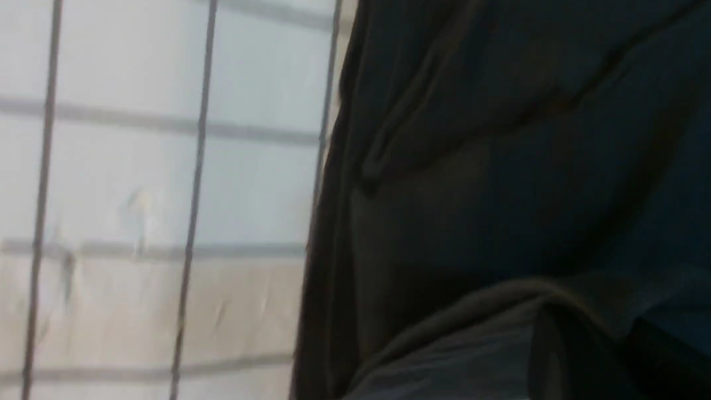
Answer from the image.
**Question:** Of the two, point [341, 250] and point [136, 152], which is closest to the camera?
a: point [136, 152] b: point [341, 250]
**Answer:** a

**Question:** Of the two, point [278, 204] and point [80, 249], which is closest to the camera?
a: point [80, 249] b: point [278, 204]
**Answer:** a

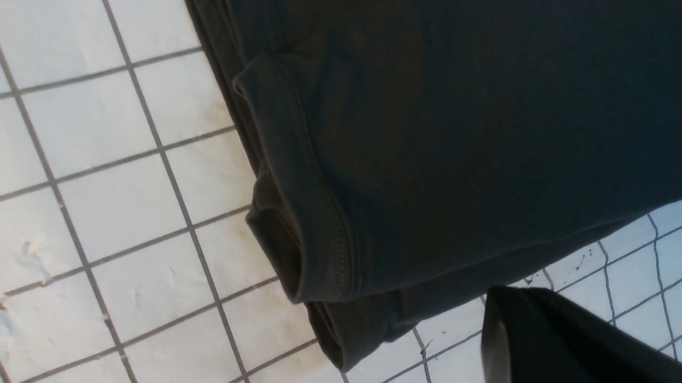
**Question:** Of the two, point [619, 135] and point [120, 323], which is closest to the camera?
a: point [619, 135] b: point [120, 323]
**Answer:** b

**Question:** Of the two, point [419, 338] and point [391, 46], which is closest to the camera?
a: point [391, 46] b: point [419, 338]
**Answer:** a

